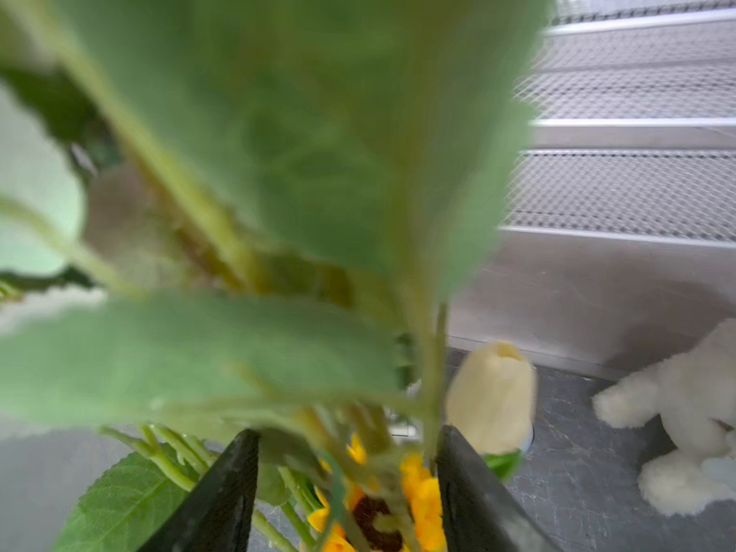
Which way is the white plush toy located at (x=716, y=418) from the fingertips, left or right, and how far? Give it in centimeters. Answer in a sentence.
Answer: Relative to the jaws, the side-to-side position of the white plush toy located at (x=716, y=418) is 32.3 cm to the right.
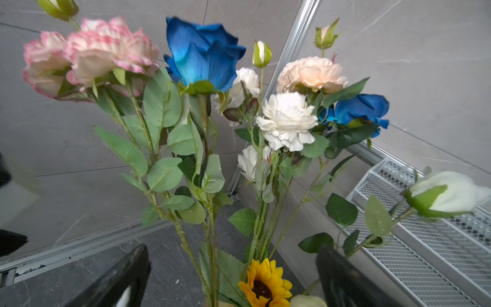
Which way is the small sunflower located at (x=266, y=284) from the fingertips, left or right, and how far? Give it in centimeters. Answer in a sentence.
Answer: Relative to the jaws, the side-to-side position of the small sunflower located at (x=266, y=284) is 4.1 cm to the right.
